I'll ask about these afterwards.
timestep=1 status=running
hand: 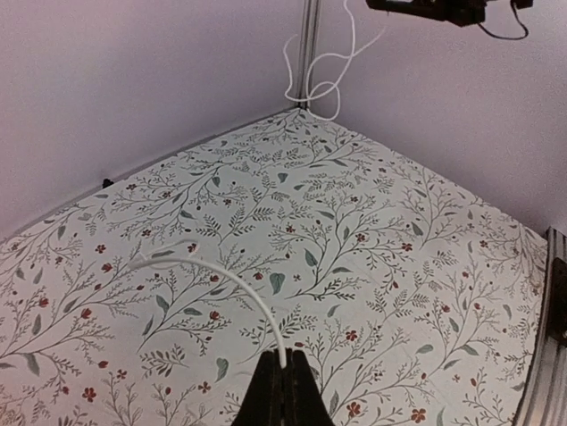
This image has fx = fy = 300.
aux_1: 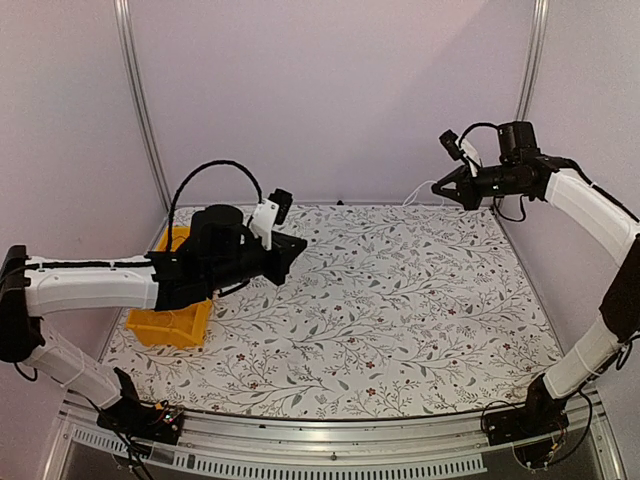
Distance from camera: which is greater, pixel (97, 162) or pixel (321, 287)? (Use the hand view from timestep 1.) pixel (97, 162)
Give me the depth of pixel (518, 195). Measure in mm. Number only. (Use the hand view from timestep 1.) 537
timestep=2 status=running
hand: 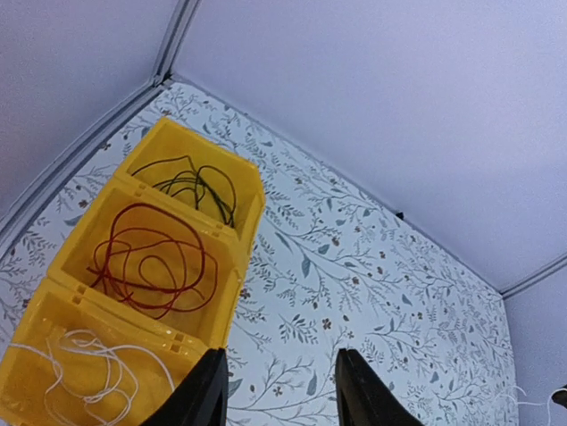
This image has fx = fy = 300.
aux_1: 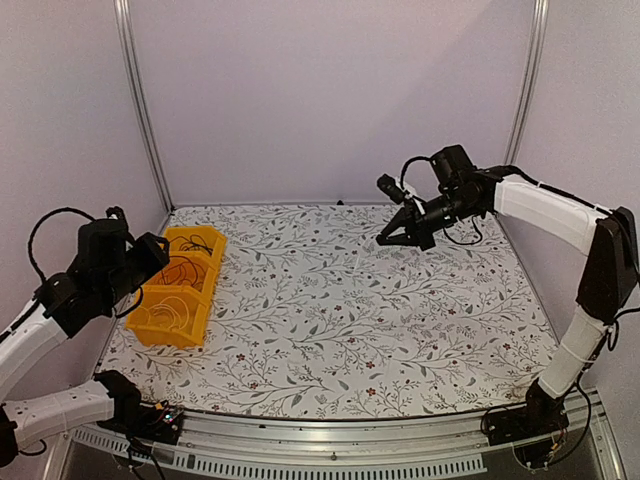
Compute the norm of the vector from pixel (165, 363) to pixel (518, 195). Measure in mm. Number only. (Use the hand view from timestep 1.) 722
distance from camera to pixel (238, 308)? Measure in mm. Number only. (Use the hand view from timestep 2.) 353
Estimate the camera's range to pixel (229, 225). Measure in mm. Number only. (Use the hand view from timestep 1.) 445
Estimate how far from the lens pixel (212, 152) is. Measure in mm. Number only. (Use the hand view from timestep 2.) 369
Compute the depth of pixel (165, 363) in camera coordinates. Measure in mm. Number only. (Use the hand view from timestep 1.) 282
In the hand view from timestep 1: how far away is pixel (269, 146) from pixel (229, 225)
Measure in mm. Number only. 244
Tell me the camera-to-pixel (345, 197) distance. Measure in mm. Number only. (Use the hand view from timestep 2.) 593
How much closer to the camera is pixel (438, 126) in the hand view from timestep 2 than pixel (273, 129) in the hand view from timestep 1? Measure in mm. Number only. 157
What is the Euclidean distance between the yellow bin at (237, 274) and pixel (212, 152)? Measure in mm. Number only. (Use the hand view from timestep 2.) 154
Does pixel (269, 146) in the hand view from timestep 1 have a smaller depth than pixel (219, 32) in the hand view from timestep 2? no
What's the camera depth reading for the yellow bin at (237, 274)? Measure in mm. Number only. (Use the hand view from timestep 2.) 329
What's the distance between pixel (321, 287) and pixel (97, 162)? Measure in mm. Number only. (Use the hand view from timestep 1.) 445
